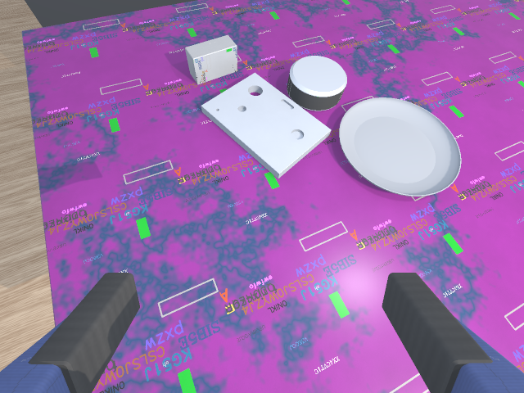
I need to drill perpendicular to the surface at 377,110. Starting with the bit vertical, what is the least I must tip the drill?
19 deg

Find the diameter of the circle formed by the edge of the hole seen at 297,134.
2 centimeters

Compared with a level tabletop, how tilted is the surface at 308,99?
90 deg

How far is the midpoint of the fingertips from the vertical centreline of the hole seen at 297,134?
23 centimeters

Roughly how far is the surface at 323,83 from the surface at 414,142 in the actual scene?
16 centimeters

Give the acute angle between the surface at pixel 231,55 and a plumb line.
0 deg

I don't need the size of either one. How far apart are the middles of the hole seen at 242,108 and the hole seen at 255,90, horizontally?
4 centimeters

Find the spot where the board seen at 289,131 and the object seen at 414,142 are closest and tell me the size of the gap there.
1 centimeter

